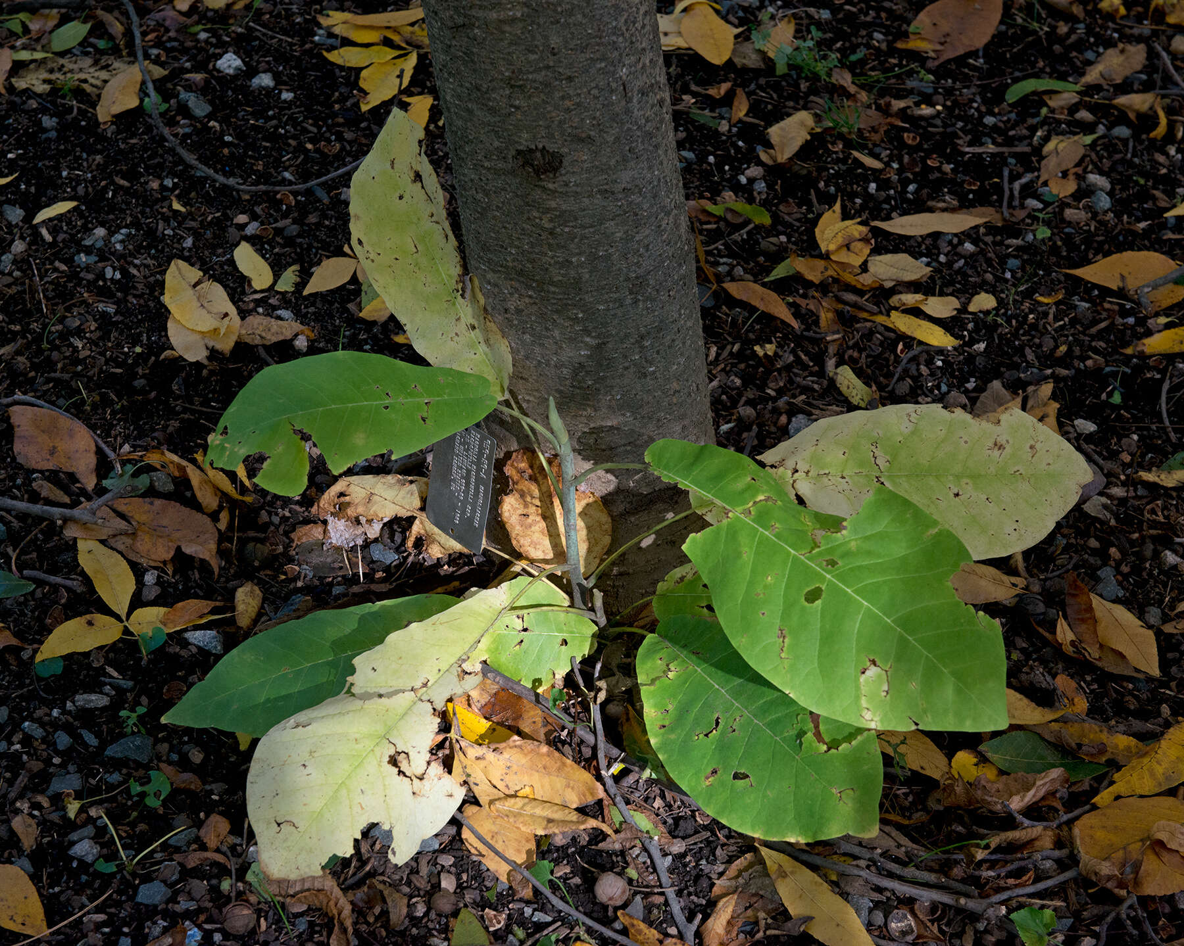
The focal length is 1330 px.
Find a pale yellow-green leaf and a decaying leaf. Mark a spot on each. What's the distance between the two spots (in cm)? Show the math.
Pale yellow-green leaf: at (939, 470), depth ≈ 88.0 cm
Decaying leaf: at (940, 221), depth ≈ 119.6 cm
Difference across the image ≈ 23.9 cm
Depth difference = 119.6 - 88.0 = 31.6 cm
Distance = √(difference across the image² + depth difference²) = √(23.9² + 31.6²) = 39.6 cm
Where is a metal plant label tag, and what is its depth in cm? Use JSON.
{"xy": [462, 486], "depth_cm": 92.2}
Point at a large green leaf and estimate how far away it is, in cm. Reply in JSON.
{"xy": [842, 601], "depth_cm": 76.3}
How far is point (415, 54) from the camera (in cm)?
128.8
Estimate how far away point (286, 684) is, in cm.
87.0
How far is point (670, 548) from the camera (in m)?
0.978
